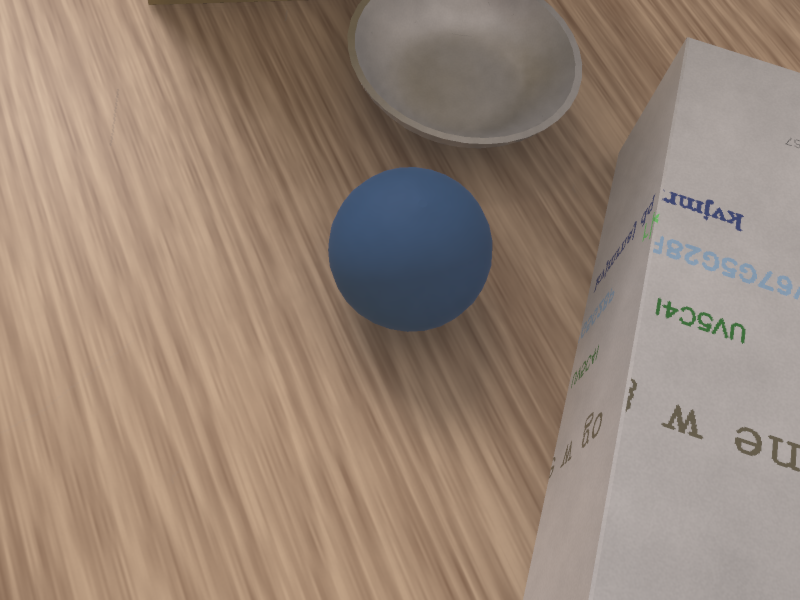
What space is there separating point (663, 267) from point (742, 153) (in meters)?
0.058

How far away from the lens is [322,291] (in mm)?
295

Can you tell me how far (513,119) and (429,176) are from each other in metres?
0.096

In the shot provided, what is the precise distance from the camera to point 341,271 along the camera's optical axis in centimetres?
26.0

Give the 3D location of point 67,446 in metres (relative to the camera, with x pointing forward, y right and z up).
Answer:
(0.257, -0.108, -0.048)

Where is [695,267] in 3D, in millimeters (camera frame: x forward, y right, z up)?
(238, 89, 10)

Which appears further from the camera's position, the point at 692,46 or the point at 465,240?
the point at 692,46

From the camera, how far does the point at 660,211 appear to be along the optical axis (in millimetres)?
246

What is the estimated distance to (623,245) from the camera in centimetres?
27.6

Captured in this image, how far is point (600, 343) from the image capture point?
0.861ft

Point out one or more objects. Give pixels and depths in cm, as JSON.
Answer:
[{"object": "ball", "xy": [410, 249], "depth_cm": 24.6}]

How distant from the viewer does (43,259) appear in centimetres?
28.7

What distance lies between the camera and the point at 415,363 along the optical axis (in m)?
0.286

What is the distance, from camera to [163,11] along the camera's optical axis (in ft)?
1.146

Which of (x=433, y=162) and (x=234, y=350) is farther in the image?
(x=433, y=162)

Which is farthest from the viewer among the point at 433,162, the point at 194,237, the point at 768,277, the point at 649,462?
the point at 433,162

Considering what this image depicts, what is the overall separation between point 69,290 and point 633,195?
0.205m

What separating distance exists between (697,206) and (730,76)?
61 mm
